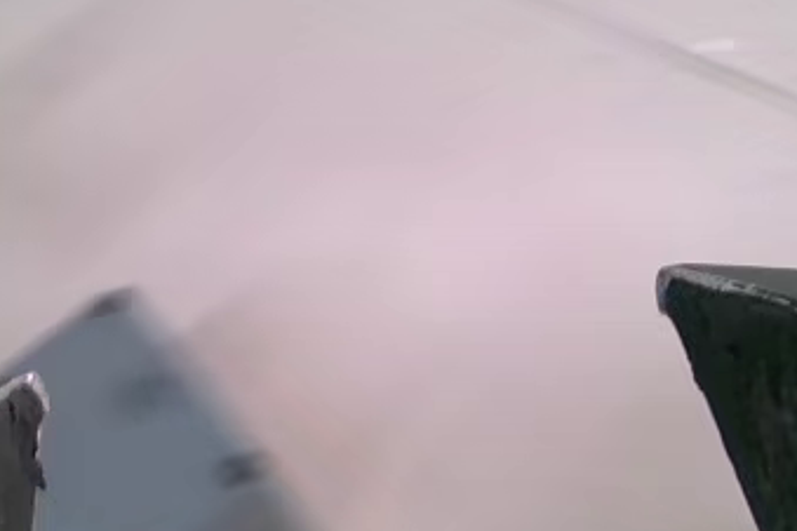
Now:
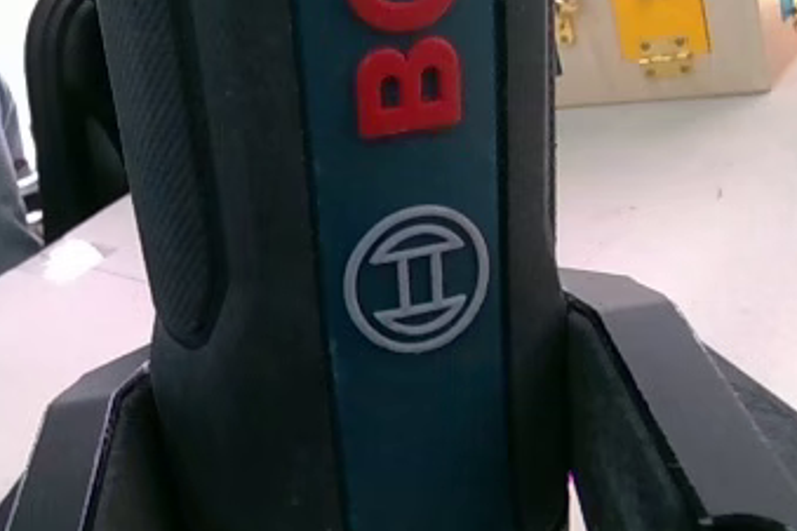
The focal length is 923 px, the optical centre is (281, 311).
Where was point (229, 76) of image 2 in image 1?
moved
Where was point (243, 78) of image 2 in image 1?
moved
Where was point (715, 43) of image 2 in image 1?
out of view
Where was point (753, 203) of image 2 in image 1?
out of view
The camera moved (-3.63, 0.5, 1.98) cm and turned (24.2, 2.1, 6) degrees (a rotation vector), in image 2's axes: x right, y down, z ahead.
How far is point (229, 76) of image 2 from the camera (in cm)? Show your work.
Same point in image 1: it moved, so can't triangulate
Depth ≈ 6.4 cm
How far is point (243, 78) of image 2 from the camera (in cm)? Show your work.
Same point in image 1: it moved, so can't triangulate
Depth ≈ 6.4 cm
